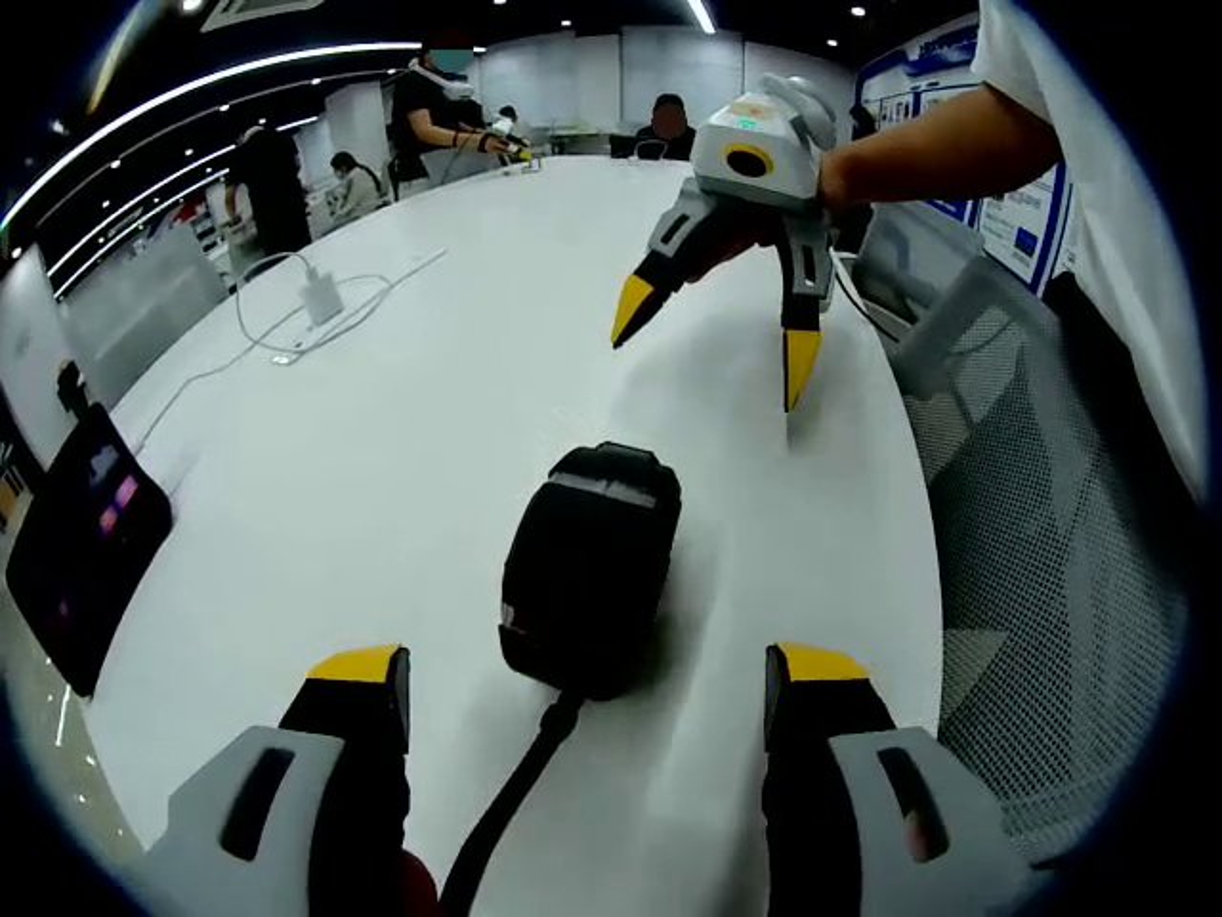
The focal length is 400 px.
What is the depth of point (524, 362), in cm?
30.6
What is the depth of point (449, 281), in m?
0.430
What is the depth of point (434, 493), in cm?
22.3
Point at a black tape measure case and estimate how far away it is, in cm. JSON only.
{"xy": [587, 564], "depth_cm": 10.3}
